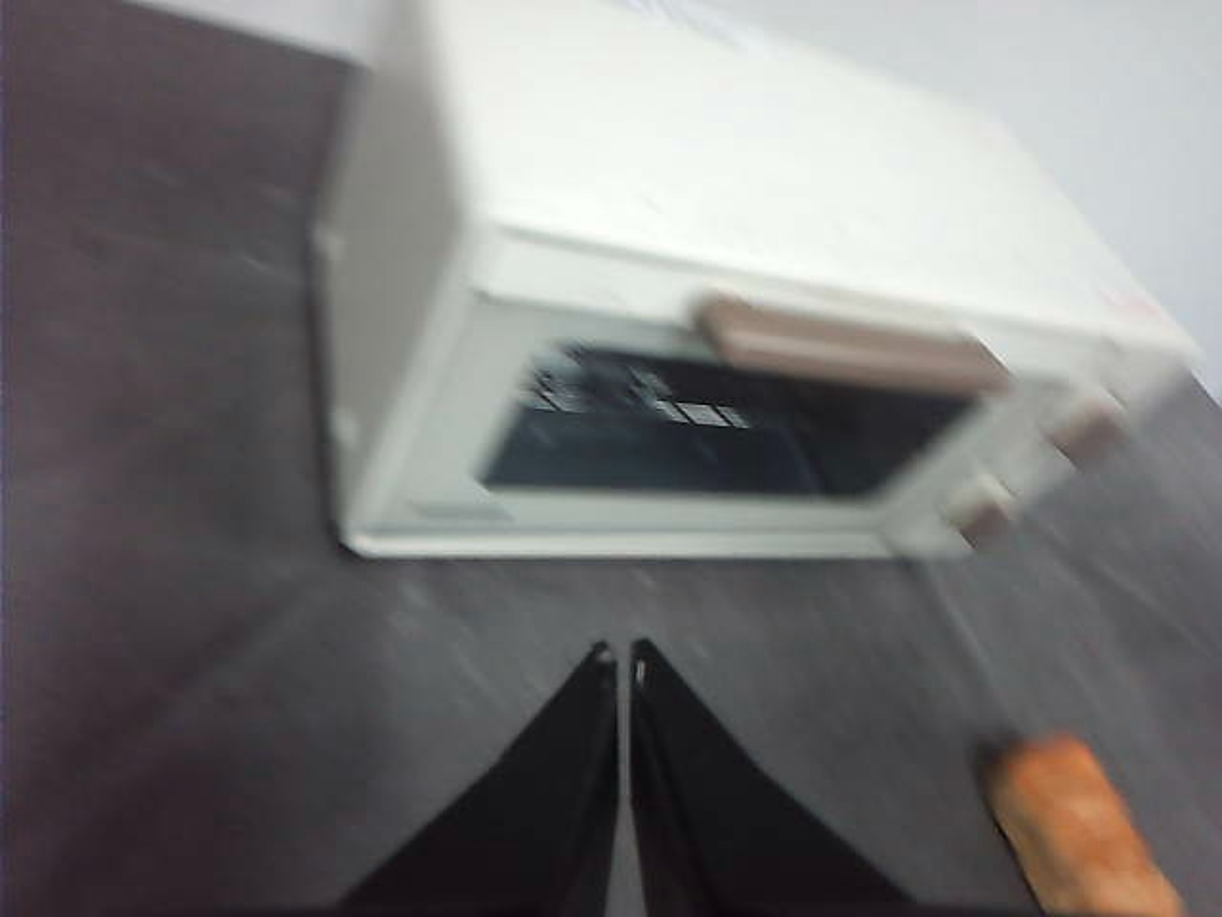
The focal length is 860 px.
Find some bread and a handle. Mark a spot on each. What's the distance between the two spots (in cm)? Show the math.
Bread: pixel (1062, 816), depth ≈ 42.7 cm
Handle: pixel (753, 339), depth ≈ 27.7 cm
Offset in the image plane ≈ 27.5 cm
Depth offset = 42.7 - 27.7 = 15.0 cm
Total distance = √(offset in the image plane² + depth offset²) = √(27.5² + 15.0²) = 31.3 cm
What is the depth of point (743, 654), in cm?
45.0
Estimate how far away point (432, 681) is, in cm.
36.7
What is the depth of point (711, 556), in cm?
48.4
